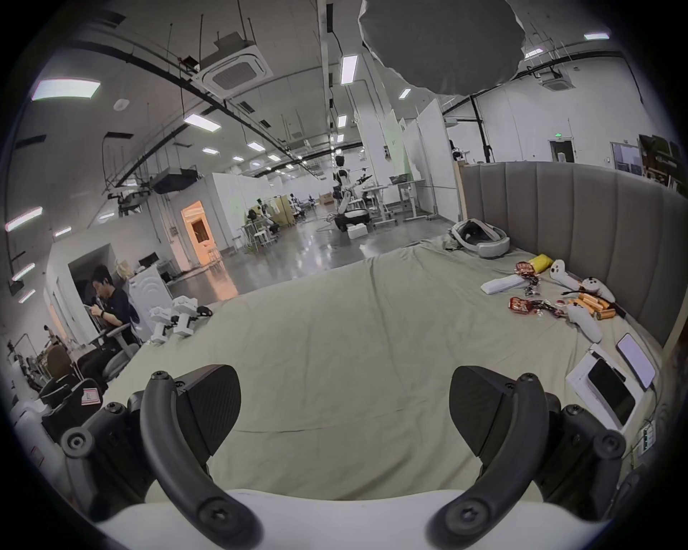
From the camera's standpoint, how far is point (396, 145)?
3.395 m

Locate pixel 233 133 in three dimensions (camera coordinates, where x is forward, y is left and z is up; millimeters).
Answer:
(5164, 3756, 4855)

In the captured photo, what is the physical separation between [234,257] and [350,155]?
5144 millimetres

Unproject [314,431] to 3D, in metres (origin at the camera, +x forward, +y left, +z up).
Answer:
(0.292, 0.052, -0.278)

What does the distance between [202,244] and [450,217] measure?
7.551 meters

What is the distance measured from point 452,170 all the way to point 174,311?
304.5 cm

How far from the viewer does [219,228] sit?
609.1cm

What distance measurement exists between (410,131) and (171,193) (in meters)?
7.914

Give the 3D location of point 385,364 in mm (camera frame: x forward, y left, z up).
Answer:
(403, -88, -189)

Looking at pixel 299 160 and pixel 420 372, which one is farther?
pixel 299 160

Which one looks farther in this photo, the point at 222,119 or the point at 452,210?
the point at 222,119

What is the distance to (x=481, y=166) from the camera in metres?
0.687

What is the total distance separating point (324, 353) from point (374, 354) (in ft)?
0.422

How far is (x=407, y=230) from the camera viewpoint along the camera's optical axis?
3086 mm

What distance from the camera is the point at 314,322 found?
0.621 metres

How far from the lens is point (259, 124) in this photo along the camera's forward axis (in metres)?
5.673

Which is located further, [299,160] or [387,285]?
[299,160]

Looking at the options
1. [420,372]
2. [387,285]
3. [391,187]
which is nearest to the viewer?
[420,372]

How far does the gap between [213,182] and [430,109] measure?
669.9cm

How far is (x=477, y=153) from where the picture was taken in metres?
6.119

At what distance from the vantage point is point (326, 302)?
28.26 inches

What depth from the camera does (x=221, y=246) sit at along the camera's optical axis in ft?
20.644

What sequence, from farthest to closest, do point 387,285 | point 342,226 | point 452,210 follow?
point 342,226 > point 452,210 > point 387,285
